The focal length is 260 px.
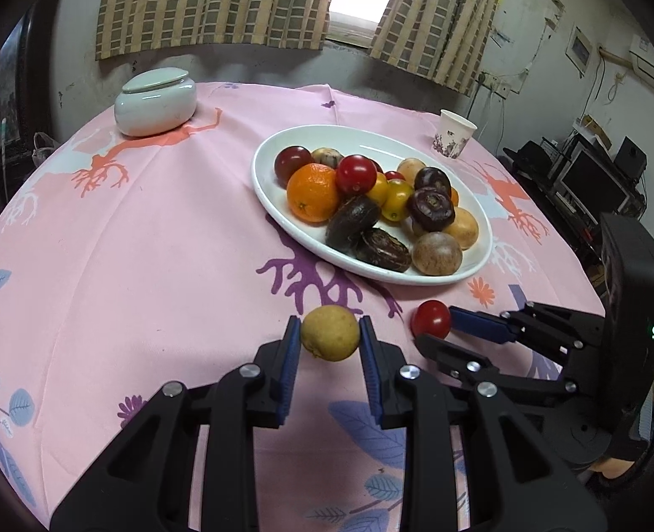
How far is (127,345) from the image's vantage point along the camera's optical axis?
0.393 feet

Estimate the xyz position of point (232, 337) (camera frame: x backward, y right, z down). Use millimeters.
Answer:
(-145, -57, 44)

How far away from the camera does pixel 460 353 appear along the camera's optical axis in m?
0.136

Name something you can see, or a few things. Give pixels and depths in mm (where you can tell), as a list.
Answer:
- white lidded ceramic jar (156, 102): 235 mm
- white oval plate (286, 212)
- small yellow fruit (331, 333): 108 mm
- paper cup (455, 134): 355 mm

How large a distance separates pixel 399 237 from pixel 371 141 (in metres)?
0.165

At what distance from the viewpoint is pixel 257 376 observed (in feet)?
0.249

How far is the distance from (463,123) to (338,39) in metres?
0.705

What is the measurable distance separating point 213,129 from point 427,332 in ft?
1.150

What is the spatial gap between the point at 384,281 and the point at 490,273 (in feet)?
0.477

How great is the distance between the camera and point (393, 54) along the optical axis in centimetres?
66.0

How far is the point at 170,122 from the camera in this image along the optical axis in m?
0.271

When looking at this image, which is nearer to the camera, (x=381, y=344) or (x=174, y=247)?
(x=381, y=344)

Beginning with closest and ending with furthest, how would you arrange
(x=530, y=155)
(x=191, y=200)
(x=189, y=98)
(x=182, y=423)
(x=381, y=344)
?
1. (x=182, y=423)
2. (x=381, y=344)
3. (x=191, y=200)
4. (x=189, y=98)
5. (x=530, y=155)

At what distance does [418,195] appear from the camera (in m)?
0.198

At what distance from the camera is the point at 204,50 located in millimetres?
618

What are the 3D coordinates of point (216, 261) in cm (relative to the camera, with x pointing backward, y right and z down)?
(-17.4, -7.9, -0.3)

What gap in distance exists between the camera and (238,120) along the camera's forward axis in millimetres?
308

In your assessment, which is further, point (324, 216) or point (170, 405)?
point (324, 216)
